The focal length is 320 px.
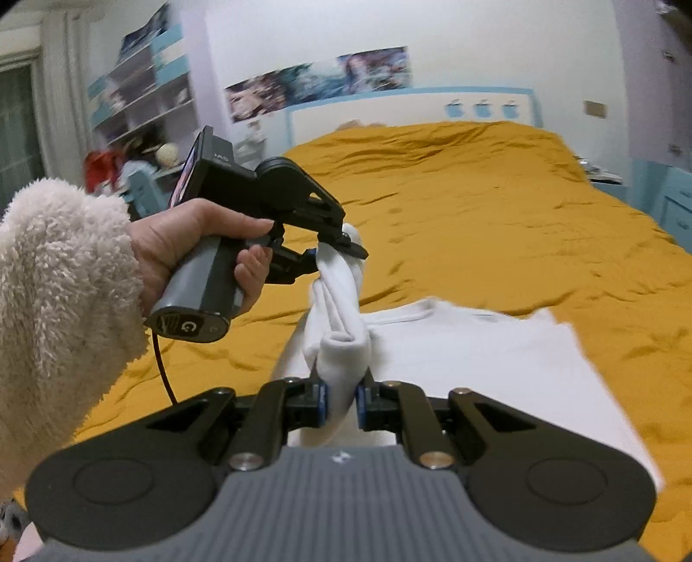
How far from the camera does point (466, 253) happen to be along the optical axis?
0.595 metres

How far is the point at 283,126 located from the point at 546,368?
2.258m

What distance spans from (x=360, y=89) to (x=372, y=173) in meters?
0.866

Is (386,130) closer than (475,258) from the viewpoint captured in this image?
No

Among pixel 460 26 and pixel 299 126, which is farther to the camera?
pixel 299 126

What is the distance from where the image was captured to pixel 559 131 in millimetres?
1511

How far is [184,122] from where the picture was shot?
2.062 metres

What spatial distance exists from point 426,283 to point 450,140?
1349mm

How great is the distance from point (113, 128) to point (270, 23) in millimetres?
1686

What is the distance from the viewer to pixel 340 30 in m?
1.645

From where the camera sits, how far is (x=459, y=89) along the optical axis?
161.6 cm

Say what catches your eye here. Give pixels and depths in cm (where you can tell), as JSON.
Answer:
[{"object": "desk", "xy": [139, 113], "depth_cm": 206.6}, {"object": "mustard-yellow bed", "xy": [498, 208], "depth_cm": 78.4}, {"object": "small white T-shirt", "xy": [476, 355]}]

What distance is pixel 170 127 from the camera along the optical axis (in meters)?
2.157

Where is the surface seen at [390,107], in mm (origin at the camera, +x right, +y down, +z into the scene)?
(314, -1164, 1806)

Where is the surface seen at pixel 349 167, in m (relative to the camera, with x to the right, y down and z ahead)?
(0.047, -0.627, 1.555)

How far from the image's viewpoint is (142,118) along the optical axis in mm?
2099

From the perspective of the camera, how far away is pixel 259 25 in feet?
5.632

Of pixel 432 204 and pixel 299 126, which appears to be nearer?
pixel 432 204
